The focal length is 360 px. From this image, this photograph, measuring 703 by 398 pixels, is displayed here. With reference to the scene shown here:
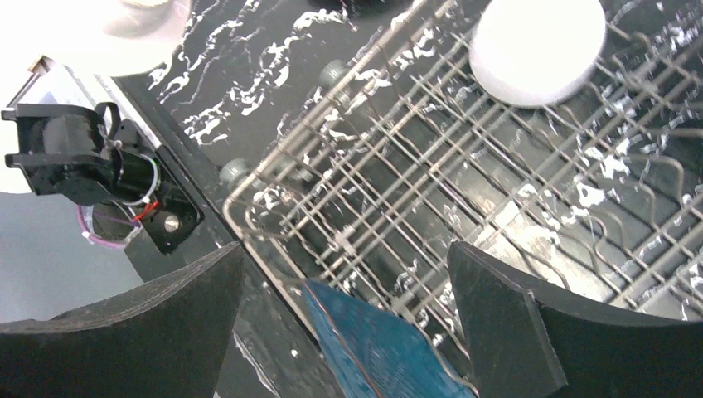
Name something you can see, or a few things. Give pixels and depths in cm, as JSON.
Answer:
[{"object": "rack", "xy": [373, 191], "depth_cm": 36.3}, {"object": "white bowl", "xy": [535, 50], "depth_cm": 28.4}, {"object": "dark blue plate", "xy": [381, 348], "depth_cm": 25.7}]

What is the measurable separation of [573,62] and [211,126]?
389 mm

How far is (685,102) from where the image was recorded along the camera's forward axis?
0.30 metres

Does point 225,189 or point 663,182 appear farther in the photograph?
point 225,189

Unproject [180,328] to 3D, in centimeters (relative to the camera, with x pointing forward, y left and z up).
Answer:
(9.3, 4.5, -3.3)

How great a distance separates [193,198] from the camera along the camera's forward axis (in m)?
0.44

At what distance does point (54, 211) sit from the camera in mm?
502

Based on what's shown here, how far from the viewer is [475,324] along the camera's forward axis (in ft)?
0.39

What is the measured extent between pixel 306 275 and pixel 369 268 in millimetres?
69

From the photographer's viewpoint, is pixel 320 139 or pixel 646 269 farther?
pixel 320 139

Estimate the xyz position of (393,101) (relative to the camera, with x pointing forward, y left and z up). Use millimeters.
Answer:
(383, -44, 108)

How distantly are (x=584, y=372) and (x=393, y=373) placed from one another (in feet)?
0.67

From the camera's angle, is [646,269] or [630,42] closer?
[646,269]

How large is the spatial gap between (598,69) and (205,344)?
0.39m

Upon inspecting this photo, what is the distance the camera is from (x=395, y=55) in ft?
1.28

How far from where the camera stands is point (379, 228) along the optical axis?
14.23 inches

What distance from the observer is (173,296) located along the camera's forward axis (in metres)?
0.09

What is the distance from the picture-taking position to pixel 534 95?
0.31 metres
